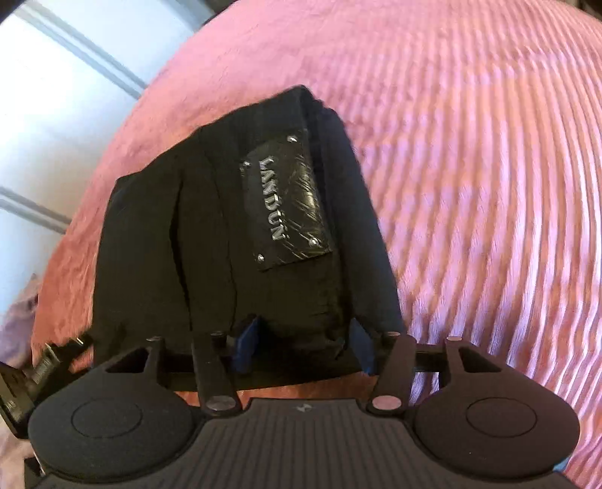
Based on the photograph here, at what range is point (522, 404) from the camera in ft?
0.156

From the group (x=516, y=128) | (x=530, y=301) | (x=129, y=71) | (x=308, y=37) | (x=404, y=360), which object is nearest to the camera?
(x=404, y=360)

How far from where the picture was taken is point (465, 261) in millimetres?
162

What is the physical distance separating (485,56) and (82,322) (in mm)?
777

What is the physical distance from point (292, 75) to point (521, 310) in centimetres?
34.5

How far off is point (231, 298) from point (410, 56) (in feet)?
0.962

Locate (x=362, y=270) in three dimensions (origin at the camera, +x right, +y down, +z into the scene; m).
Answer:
(0.030, 0.005, 0.150)

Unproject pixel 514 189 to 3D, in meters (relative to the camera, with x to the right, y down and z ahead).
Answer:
(0.146, -0.051, 0.155)

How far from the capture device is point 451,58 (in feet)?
0.680

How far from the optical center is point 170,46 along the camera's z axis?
42.18 inches

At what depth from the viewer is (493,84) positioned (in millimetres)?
181

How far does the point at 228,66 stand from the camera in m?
0.402

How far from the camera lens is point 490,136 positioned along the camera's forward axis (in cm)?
17.4

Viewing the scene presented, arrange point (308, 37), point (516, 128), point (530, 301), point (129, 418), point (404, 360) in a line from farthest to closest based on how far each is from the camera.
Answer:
1. point (308, 37)
2. point (516, 128)
3. point (530, 301)
4. point (404, 360)
5. point (129, 418)

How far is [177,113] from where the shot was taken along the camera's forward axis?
436 mm

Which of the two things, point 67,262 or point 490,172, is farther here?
point 67,262

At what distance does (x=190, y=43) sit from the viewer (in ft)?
1.934

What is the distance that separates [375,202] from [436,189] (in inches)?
1.87

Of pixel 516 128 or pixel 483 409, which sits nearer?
pixel 483 409

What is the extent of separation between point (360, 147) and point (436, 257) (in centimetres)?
11.5

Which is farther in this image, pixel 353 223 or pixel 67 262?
pixel 67 262

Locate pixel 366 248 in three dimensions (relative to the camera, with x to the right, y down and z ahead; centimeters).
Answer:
(3.3, -0.7, 15.4)

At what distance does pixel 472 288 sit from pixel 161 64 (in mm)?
1682
